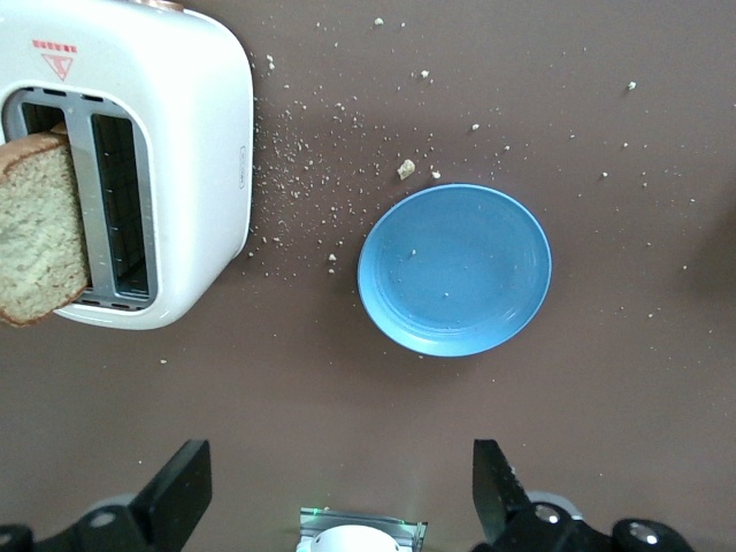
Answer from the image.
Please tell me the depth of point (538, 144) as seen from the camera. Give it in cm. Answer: Roughly 41.9 cm from the viewpoint.
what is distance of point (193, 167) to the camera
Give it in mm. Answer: It's roughly 299 mm from the lens.
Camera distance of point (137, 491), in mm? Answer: Roughly 668 mm.
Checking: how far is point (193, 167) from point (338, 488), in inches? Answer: About 20.5 in.
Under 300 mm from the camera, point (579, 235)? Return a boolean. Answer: False
